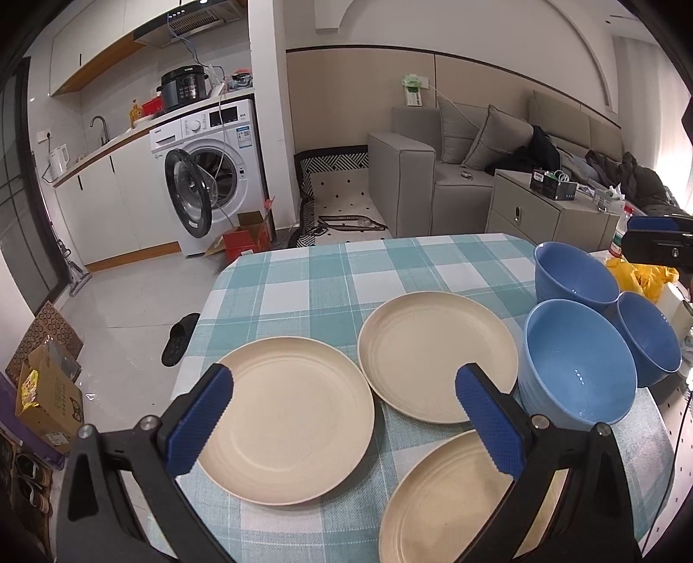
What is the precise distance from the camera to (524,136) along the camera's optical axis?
1.156m

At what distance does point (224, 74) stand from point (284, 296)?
1589mm

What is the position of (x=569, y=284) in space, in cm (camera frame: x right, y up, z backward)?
(39.9, 0.6, -34.7)

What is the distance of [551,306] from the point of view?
241 mm

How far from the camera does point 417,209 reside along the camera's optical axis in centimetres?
124.6

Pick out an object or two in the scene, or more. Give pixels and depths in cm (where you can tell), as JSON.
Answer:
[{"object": "floor", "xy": [119, 361]}, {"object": "washing machine", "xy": [208, 173]}, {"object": "table", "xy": [346, 277], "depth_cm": 44.8}, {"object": "sofa", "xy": [433, 173], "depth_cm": 112.9}, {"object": "yellow bag", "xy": [640, 277]}]

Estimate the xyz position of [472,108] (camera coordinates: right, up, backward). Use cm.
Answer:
(84.9, 119.4, -131.7)

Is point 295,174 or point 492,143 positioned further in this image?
point 295,174

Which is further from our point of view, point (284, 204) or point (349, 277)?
point (284, 204)

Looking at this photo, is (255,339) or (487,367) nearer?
(487,367)

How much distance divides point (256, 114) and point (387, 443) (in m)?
1.435

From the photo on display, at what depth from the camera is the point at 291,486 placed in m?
0.192

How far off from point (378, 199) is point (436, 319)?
1417 millimetres

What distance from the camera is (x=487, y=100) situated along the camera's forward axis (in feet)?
4.823

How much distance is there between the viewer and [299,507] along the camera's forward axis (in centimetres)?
17.8

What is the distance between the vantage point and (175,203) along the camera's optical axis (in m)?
1.205

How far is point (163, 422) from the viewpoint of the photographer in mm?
60

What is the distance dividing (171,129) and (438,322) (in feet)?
4.929
